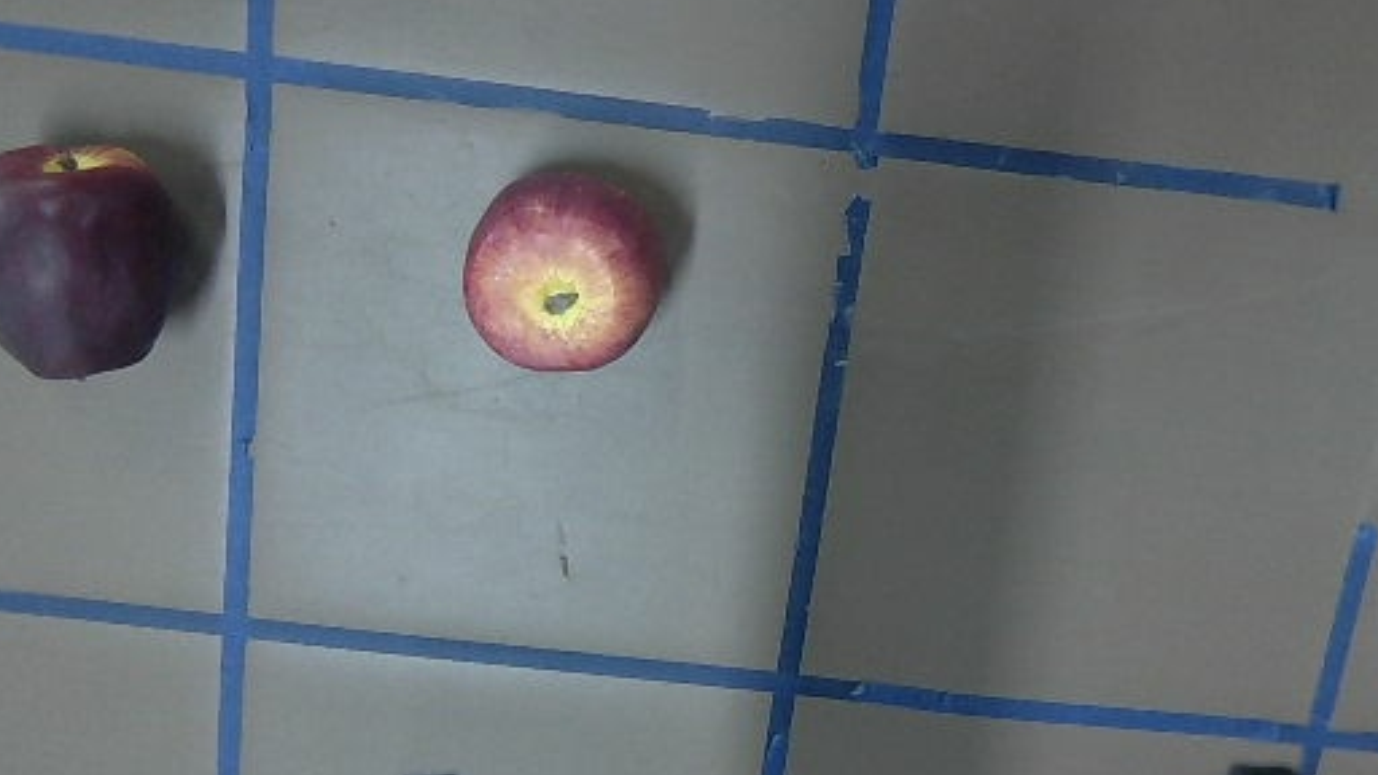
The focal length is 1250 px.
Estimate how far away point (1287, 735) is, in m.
0.561
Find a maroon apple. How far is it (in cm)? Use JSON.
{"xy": [60, 254], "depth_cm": 43.8}
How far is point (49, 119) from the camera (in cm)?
49.2
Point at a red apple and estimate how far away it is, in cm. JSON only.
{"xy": [569, 265], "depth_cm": 44.2}
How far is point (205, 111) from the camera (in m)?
0.492
